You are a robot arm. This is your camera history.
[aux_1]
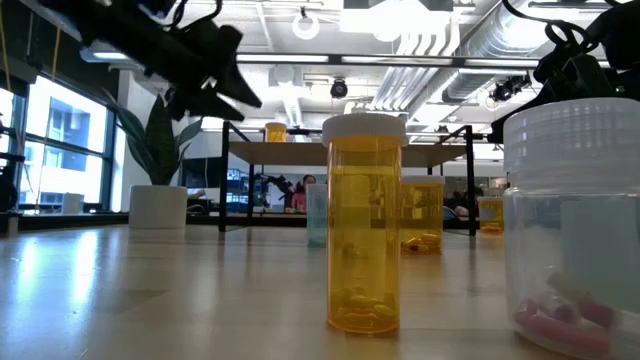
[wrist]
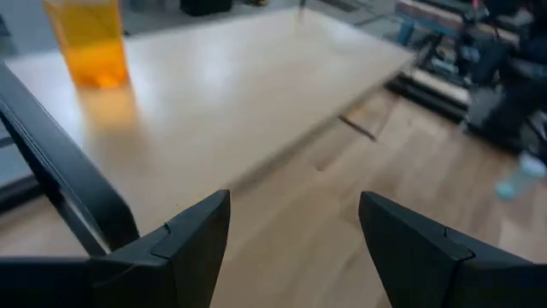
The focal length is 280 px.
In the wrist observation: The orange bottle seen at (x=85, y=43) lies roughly 18 centimeters from the fingertips.
